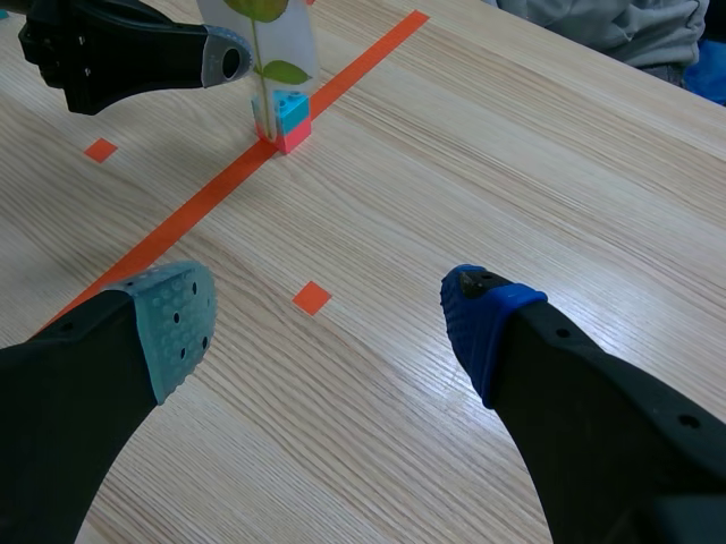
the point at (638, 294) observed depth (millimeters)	321
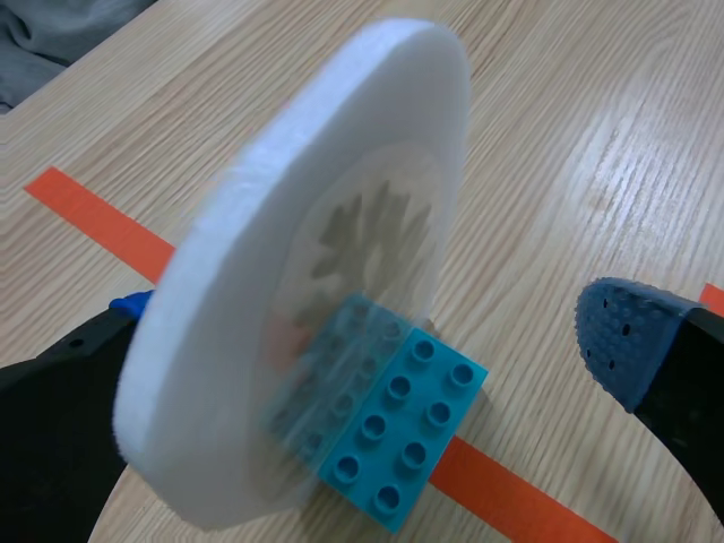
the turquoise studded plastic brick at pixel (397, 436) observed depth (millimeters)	151
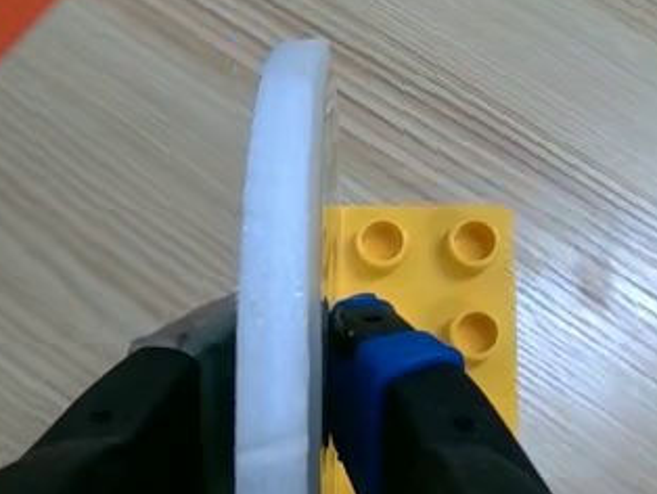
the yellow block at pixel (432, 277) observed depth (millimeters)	152
